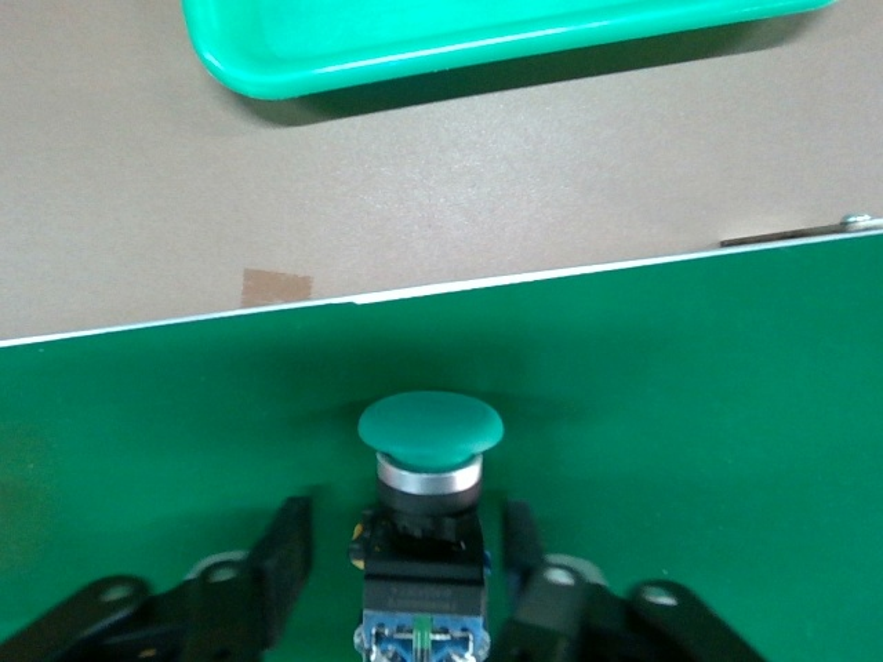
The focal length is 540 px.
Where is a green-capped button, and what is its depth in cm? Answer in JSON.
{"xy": [431, 430], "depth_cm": 13.7}
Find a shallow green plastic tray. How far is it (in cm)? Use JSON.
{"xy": [271, 48], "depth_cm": 21.1}
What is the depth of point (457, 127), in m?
0.218
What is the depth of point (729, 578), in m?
0.164
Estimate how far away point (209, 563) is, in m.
0.118
